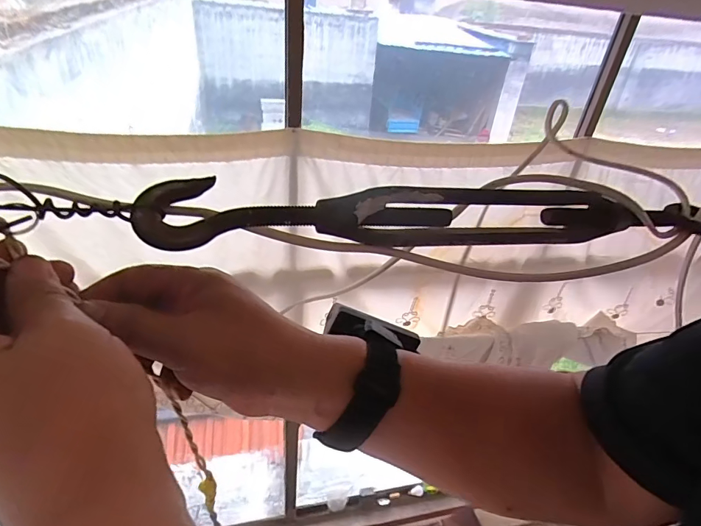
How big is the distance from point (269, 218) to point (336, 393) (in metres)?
0.110

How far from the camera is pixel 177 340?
23.1 cm

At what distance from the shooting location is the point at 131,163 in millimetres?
969

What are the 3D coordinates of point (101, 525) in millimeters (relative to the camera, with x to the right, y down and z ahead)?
(-81, 85, 141)

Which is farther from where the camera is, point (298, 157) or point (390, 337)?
point (298, 157)

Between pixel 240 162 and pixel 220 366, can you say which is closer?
pixel 220 366

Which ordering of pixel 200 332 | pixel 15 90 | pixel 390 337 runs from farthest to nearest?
pixel 15 90, pixel 390 337, pixel 200 332

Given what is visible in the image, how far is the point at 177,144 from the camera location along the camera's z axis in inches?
38.16

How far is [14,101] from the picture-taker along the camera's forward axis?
1638 mm

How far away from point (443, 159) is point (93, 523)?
1086 millimetres

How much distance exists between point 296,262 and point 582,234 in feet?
3.119

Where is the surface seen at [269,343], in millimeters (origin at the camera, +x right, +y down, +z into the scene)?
(-47, 47, 246)

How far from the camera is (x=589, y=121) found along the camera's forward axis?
1107 mm

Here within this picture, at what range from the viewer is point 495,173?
1.147m

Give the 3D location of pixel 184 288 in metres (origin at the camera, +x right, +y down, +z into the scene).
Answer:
(-0.094, 0.014, 0.242)

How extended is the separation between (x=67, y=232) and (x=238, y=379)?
1063 mm

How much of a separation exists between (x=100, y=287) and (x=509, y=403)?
266 mm

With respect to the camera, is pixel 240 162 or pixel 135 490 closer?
pixel 135 490

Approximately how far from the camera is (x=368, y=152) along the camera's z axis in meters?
1.056

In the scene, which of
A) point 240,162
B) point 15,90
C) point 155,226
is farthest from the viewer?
point 15,90

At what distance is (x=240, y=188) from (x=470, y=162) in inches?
24.08

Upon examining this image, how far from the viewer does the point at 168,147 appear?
967 millimetres

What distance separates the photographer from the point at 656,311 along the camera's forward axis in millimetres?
1586
